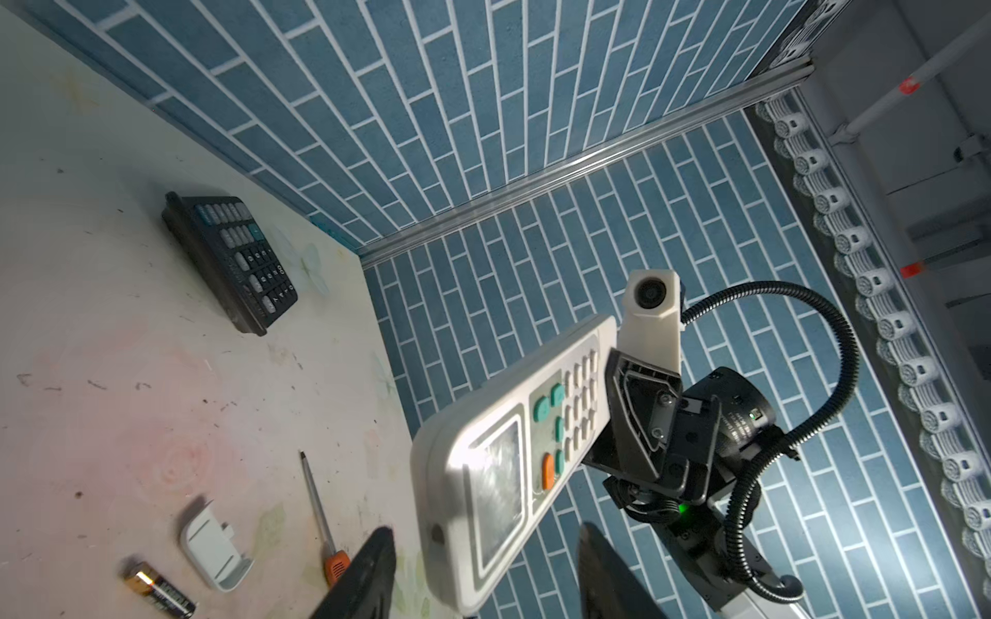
[INFO] the orange-handled screwdriver at 321,525 or the white cover at 214,547 farther away: orange-handled screwdriver
[INFO] max dimension of the white cover at 214,547 (cm): 5.9
[INFO] the white cover at 214,547 → the black calculator at 230,262 length (cm): 22.0
